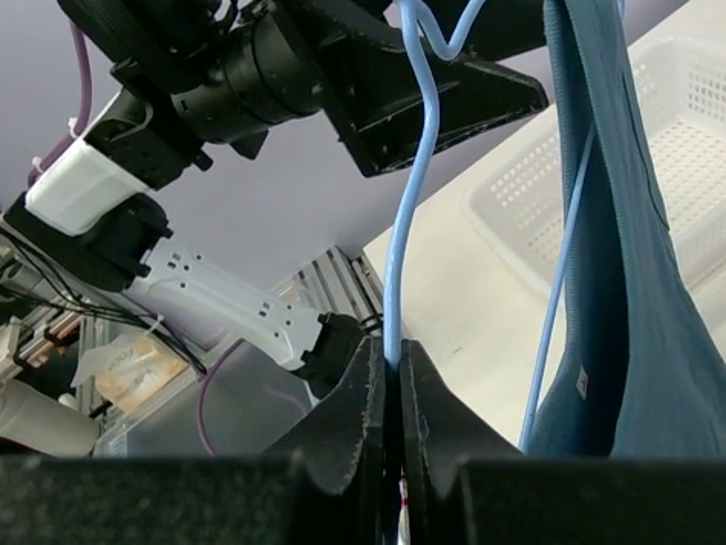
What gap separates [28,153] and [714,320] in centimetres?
81.3

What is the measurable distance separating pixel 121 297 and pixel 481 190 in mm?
557

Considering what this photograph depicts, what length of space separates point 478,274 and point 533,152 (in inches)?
6.87

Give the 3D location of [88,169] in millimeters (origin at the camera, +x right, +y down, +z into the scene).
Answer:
(-204, -77, 456)

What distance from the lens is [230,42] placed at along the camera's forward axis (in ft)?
1.03

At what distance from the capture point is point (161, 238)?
1.998ft

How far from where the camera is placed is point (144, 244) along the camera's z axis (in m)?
0.60

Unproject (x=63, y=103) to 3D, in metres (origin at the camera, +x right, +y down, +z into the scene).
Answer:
(-0.359, -0.204, 0.738)

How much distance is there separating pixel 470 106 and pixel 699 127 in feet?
2.04

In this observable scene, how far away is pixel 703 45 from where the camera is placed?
0.67 meters

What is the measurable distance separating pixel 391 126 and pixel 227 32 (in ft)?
0.38

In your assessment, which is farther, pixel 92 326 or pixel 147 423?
pixel 92 326

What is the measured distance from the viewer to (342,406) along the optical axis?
0.10 metres

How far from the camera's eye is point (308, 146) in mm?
888

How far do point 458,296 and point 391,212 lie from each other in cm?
25.6

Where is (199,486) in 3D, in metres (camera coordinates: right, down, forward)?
(-0.009, 0.012, 0.033)

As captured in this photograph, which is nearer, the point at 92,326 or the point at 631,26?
the point at 631,26

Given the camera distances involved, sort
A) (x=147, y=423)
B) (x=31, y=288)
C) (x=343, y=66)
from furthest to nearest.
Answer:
(x=147, y=423) > (x=31, y=288) > (x=343, y=66)

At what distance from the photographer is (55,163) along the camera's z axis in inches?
18.97

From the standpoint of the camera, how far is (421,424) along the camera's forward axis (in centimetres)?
8.8

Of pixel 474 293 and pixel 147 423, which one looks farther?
pixel 147 423

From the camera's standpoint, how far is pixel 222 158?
86.0cm

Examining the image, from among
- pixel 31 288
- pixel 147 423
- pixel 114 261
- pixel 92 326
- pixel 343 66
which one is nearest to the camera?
pixel 343 66
